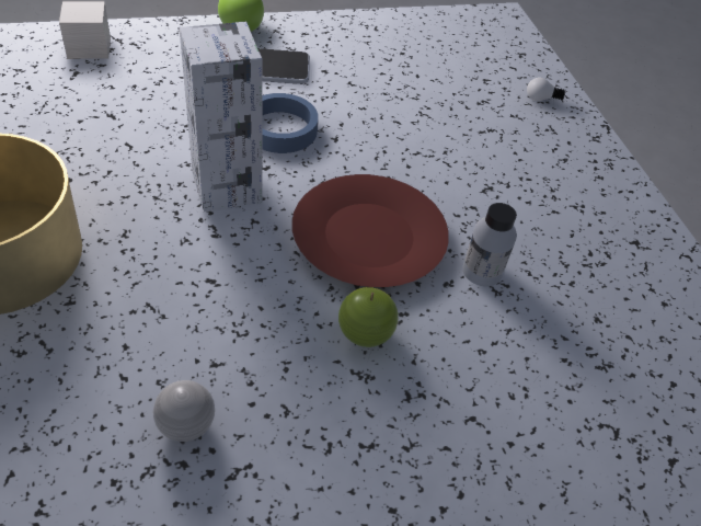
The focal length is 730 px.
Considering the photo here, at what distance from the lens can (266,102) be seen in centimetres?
96.1

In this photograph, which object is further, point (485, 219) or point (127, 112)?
point (127, 112)

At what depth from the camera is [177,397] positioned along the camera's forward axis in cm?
61.8

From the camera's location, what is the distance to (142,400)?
0.672 meters

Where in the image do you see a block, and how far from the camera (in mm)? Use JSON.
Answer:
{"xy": [84, 30], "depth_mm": 990}

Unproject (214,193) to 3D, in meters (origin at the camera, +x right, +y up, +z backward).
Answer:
(-0.155, 0.079, -0.825)

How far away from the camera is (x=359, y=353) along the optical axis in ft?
2.393

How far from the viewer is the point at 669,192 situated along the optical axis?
2218mm

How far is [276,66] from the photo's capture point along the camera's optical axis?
1.038 metres

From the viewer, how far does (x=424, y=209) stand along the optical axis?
0.860 metres

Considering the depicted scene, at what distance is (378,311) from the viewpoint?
2.295 ft

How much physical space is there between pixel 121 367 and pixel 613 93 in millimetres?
2292

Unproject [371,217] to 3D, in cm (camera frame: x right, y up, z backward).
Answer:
(2.5, 5.4, -85.6)

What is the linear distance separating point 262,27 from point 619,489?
824mm

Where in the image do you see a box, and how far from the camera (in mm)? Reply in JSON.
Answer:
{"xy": [223, 113], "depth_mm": 749}

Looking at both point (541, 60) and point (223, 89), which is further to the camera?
point (541, 60)

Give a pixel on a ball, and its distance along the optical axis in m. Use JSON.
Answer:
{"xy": [184, 411], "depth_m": 0.613}

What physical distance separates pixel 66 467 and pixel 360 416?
0.262 metres

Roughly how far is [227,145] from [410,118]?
31.4 cm

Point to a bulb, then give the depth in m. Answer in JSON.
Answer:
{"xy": [543, 90], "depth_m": 1.030}

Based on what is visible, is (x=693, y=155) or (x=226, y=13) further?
(x=693, y=155)
